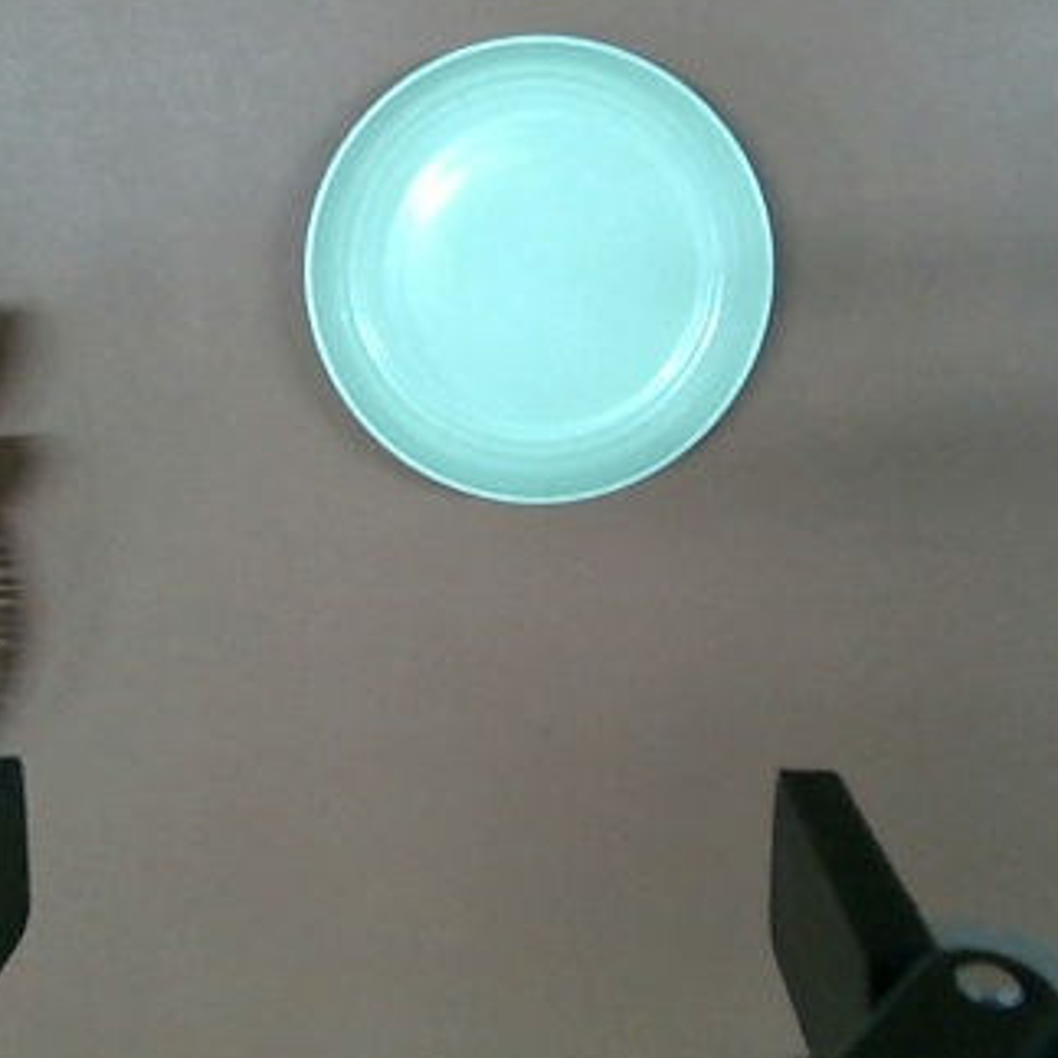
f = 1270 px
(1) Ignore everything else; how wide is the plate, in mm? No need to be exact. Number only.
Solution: 200
